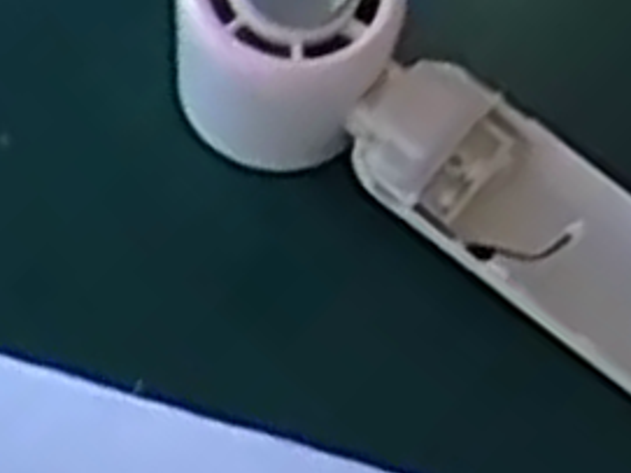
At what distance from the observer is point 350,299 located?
47.9 cm

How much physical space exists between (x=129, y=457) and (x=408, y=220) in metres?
0.098

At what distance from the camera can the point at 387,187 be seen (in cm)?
43.2

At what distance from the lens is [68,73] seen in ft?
1.576

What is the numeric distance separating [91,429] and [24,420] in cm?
1.6

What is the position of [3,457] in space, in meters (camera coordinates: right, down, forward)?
(-0.073, 0.052, 0.392)

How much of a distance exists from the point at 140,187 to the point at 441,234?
0.299 ft

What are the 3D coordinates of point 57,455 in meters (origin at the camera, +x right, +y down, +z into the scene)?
(-0.060, 0.051, 0.394)

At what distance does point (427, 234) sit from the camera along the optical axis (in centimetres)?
43.7

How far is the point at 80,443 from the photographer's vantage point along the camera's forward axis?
15.55 inches

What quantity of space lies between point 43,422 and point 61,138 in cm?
10.4

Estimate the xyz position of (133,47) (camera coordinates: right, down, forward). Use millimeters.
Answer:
(-52, -54, 486)

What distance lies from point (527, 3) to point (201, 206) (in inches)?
4.53

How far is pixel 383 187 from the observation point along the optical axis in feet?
1.420

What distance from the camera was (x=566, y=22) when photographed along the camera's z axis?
0.494 m

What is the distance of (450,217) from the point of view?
437 millimetres

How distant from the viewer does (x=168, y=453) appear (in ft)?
1.294
